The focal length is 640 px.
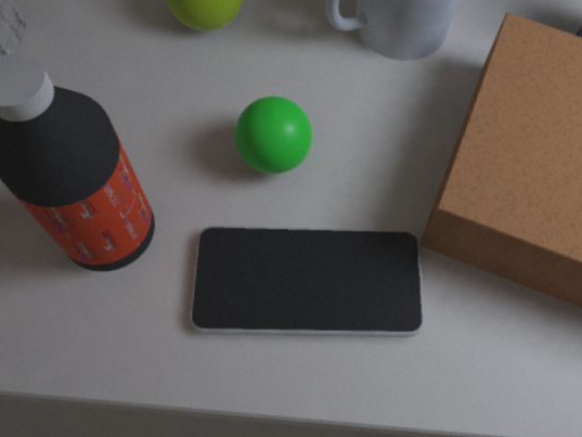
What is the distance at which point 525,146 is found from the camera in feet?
1.39

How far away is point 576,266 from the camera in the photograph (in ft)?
1.30

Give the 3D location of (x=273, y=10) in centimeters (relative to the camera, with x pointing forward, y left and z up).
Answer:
(55.5, 1.5, 18.1)

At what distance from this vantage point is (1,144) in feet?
1.09

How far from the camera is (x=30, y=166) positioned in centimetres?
33.5

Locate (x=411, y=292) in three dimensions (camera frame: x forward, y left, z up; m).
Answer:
(0.443, -0.084, -0.051)

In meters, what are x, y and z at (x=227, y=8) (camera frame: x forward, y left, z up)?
(0.510, 0.051, 0.167)

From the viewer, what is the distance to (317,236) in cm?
46.0

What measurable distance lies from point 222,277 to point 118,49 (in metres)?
0.22

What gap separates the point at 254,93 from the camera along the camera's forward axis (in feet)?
1.71

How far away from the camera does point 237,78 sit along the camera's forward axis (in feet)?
1.72

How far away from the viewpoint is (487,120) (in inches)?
17.02

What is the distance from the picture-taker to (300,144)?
45.2 cm
